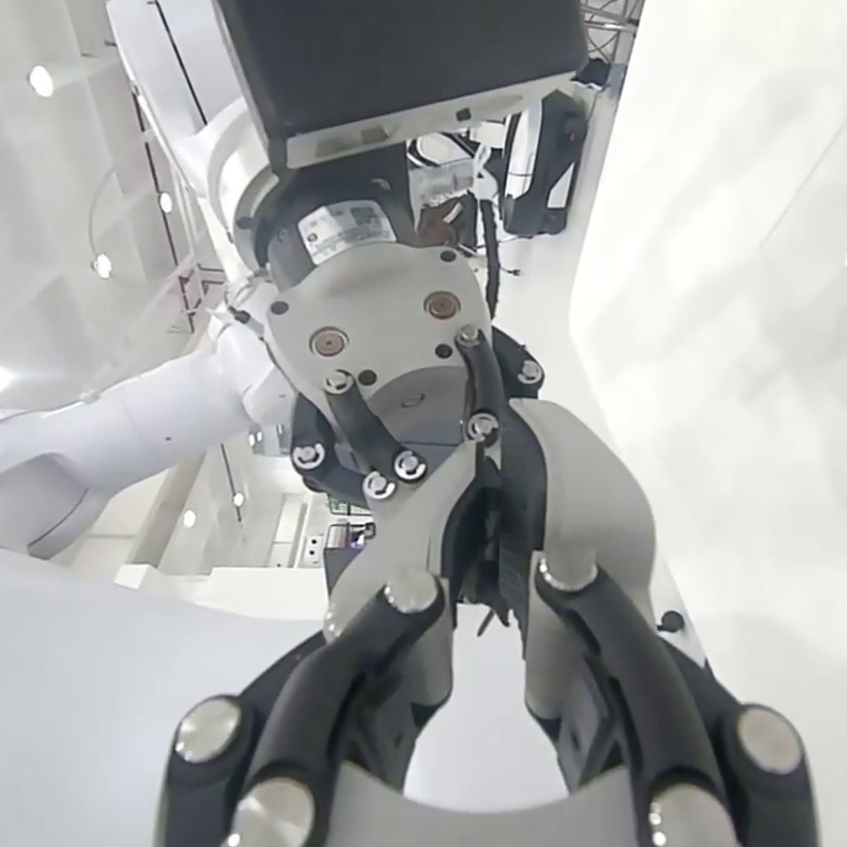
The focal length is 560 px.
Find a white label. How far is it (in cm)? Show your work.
Location: (332, 227)
Opposite edges: (303, 241), (385, 216)
Size in pixels = sqrt((385 - 303)^2 + (241 - 216)^2) = 86 px
Real size ≈ 3.0 cm
Depth = focal length * real size / size in pixels = 560 * 3.0 / 86 = 19.5 cm
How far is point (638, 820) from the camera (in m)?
0.062
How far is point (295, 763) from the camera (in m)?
0.067
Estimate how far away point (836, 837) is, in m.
0.232
